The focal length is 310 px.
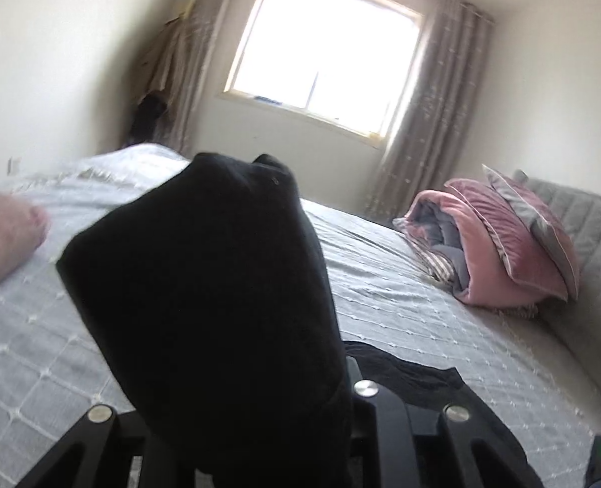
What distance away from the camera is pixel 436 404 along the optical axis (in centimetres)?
37.0

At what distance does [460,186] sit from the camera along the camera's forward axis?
1162 millimetres

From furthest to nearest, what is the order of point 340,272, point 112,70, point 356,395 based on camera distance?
point 112,70
point 340,272
point 356,395

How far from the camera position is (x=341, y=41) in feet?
6.601

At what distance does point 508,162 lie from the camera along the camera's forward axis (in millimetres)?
1638

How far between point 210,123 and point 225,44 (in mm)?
637

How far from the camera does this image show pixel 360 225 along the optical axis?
1.370m

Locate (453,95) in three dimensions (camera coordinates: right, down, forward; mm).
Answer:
(1223, -1175, 2014)

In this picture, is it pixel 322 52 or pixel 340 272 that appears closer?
pixel 340 272

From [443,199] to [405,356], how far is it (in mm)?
764

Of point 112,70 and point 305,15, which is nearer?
point 112,70

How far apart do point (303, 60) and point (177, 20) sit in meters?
0.982

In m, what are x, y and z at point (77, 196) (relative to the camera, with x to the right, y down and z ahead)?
(-0.563, -0.130, 0.629)

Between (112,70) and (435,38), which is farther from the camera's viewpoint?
(435,38)

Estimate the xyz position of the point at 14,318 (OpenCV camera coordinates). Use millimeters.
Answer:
(-352, 89, 250)

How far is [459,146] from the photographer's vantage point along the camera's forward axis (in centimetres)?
220.6

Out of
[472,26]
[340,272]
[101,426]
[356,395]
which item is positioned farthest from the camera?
[472,26]

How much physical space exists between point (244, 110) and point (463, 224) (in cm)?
176.0

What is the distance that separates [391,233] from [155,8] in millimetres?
2090

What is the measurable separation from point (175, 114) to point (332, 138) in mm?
1168

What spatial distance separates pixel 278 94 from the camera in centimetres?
213.1

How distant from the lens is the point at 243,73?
2.048 metres

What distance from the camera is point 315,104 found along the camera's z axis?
2186 mm
